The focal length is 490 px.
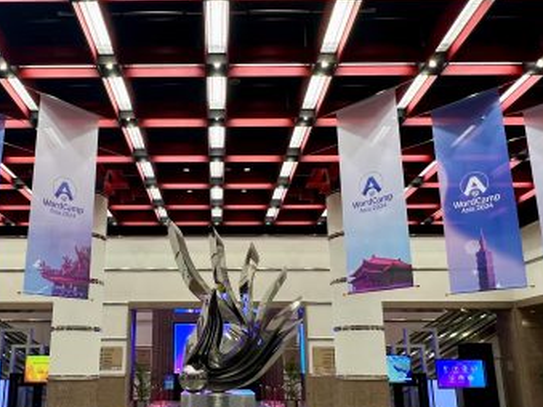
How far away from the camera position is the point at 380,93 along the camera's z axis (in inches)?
359

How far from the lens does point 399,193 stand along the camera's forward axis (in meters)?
8.57

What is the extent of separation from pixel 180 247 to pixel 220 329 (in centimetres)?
196

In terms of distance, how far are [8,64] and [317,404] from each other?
14679 mm

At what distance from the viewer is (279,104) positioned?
10791 mm

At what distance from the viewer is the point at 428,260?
61.6ft

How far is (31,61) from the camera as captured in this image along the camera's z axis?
8.29 meters

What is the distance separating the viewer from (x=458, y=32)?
832cm

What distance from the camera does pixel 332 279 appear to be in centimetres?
1433

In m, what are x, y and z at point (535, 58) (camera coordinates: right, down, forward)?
(4.38, -2.37, 9.14)

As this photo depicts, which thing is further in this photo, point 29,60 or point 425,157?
point 425,157

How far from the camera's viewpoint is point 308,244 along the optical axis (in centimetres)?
1920

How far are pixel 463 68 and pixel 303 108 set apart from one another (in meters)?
2.93

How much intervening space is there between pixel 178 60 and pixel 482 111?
528 centimetres

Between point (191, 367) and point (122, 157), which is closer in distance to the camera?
point (191, 367)

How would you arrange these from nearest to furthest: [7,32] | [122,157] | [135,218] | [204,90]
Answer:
[7,32] < [204,90] < [122,157] < [135,218]

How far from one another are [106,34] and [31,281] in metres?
4.29

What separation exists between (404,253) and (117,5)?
627 cm

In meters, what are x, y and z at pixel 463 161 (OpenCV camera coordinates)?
(3.18, -0.65, 8.82)

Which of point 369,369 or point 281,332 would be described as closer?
point 281,332

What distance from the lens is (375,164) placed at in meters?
8.95

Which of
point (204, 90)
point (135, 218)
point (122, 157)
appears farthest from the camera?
point (135, 218)

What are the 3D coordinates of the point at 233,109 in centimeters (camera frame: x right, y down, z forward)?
(-90, -193, 1057)
